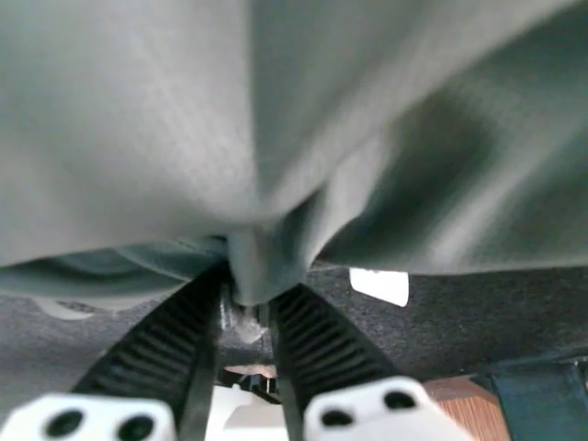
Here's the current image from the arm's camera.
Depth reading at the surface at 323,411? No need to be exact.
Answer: 7 cm from the camera.
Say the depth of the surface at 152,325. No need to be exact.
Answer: Roughly 10 cm from the viewpoint.
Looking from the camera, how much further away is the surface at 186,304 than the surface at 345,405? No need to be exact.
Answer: Depth difference is 3 cm.
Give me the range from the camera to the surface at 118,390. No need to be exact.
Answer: The depth is 8 cm.
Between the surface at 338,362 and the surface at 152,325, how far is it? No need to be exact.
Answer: ~4 cm
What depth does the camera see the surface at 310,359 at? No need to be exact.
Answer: About 9 cm from the camera.
